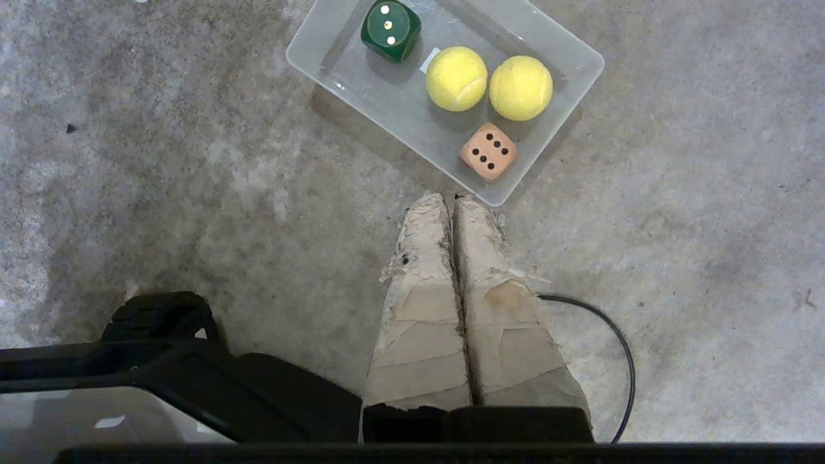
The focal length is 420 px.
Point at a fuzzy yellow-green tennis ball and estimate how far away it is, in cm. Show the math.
Pixel: (456, 71)
Edges: (457, 46), (457, 111)
Span in pixels = 111 − 46 = 65 px
Physical span ≈ 6.4 cm
Distance from the camera = focal length × physical span / span in pixels = 420 × 6.4 / 65 = 41.4 cm
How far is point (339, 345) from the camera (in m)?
0.55
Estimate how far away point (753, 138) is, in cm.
47.6
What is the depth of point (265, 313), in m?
0.55
